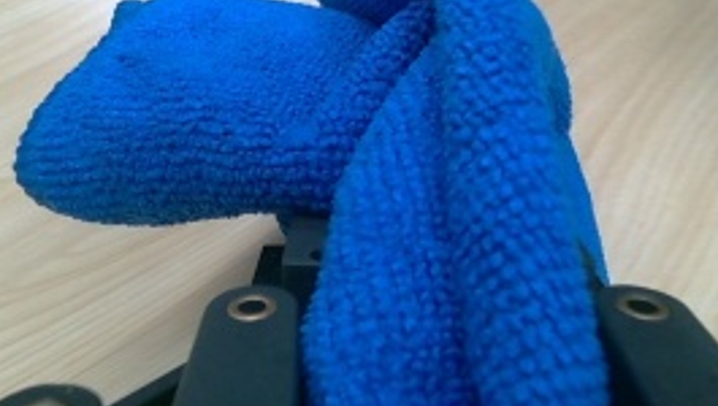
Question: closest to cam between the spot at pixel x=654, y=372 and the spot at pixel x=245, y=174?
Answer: Closer: the spot at pixel x=654, y=372

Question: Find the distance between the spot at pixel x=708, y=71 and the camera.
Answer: Approximately 28.4 centimetres.

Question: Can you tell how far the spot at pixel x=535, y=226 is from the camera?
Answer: The depth is 7.5 centimetres.

